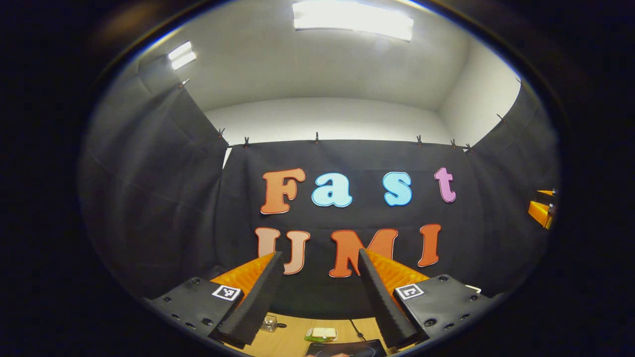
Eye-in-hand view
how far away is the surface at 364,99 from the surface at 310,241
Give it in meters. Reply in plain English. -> Roughly 2.65 m.
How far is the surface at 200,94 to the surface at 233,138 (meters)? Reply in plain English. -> Roughly 1.53 m in a straight line.
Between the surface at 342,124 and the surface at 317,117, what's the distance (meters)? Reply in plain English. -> ~0.39 m
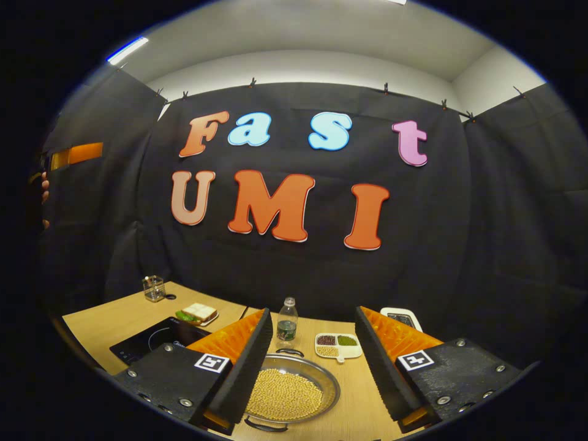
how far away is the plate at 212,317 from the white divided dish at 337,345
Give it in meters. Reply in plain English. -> Roughly 0.44 m.
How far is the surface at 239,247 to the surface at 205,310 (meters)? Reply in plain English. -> Roughly 0.33 m in a straight line.
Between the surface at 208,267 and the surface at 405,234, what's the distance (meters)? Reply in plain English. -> ~0.87 m
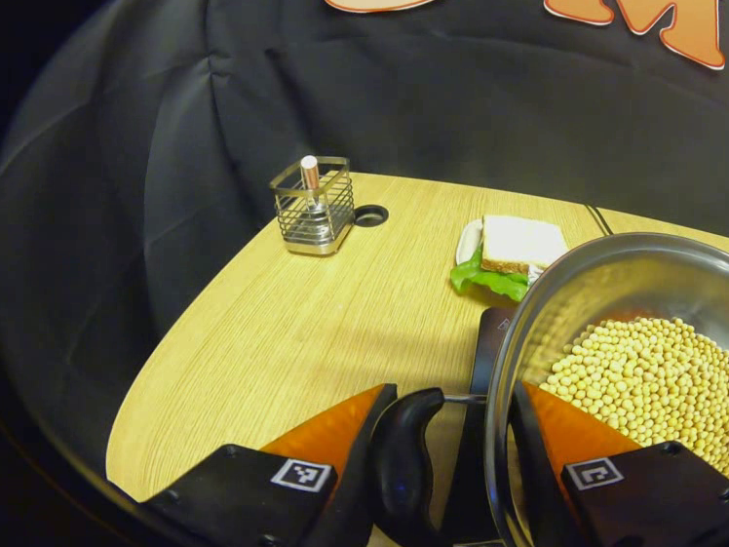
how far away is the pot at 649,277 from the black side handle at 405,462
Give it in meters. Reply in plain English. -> Roughly 0.20 m.
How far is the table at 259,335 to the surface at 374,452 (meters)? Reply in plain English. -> Roughly 0.26 m in a straight line.
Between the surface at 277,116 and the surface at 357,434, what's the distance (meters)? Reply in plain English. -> ~0.67 m
